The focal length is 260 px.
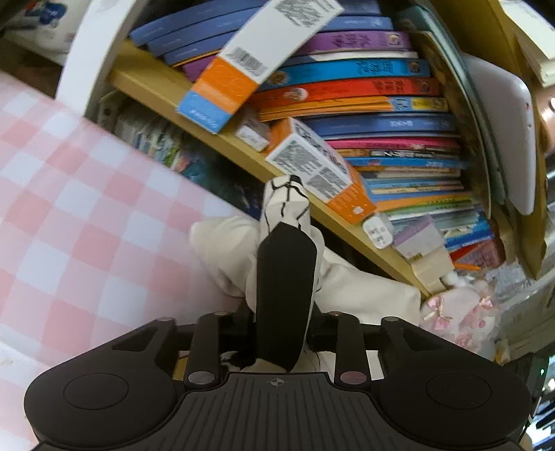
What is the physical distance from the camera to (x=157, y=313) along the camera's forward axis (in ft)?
0.443

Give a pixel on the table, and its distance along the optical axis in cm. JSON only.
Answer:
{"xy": [69, 215], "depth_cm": 12.2}

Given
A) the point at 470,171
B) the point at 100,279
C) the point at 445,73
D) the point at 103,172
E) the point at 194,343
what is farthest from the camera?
the point at 470,171

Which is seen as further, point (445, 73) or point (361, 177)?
point (361, 177)

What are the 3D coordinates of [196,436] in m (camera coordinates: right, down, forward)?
(-0.016, 0.040, 0.039)

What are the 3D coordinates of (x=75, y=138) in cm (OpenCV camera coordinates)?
(-16.2, -8.0, 14.8)

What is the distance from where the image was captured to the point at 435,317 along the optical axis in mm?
394

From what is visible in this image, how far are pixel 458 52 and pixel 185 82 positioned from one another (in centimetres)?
29.6

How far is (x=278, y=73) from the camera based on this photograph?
22.5 centimetres

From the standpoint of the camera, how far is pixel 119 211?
0.498ft

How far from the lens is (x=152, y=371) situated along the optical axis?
2.29 inches

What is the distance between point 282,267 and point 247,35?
16.4 centimetres

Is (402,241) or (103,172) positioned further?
(402,241)

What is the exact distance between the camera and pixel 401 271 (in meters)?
0.365

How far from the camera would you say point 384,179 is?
335mm

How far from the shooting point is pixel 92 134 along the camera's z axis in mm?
163

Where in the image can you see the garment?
(230, 247)

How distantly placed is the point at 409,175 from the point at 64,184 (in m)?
0.389

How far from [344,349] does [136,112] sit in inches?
10.32
